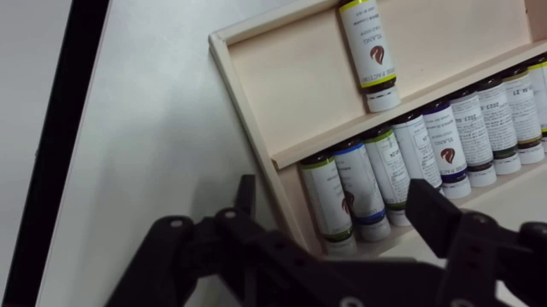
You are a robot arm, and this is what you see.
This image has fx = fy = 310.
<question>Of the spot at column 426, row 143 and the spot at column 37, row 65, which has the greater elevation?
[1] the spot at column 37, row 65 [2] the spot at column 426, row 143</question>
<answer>2</answer>
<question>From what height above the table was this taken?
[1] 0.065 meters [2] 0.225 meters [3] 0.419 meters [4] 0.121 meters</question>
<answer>2</answer>
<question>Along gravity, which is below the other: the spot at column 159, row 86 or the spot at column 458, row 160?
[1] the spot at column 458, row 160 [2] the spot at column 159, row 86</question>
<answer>2</answer>
